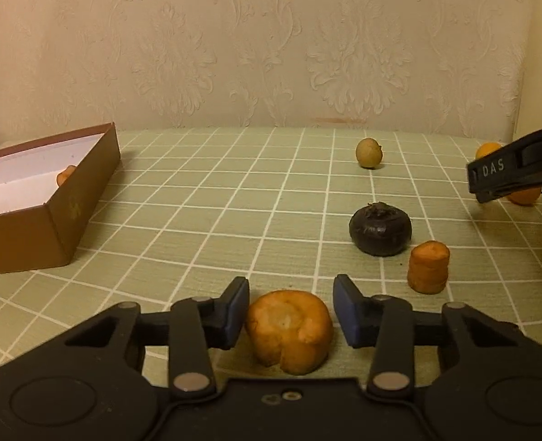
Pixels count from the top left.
distance camera the carrot stub near (290,330)
A rough figure will do. Say it as you would aloud.
Answer: Twelve centimetres
The point at (236,69): less than 70 centimetres from camera? True or false?
Answer: True
The box near (73,187) — depth? A rough figure will do. Say it as you would aloud.
Answer: Twenty-two centimetres
What is the distance between the camera and the point at (325,105)? A rough figure will do. Say it as you would aloud.
Answer: Forty-three centimetres
From this vantage point, how far off is the point at (257,385)? A rough figure will do. Say it as you would aloud.
Answer: Six centimetres
10 centimetres: is the point at (389,209) farther than that from the camera? True or false?
Answer: True
How far apart are the carrot stub near (290,330) and the point at (389,209) in real space, point to point? A rough figure will do. Say it as you would aloud.
Answer: Eleven centimetres
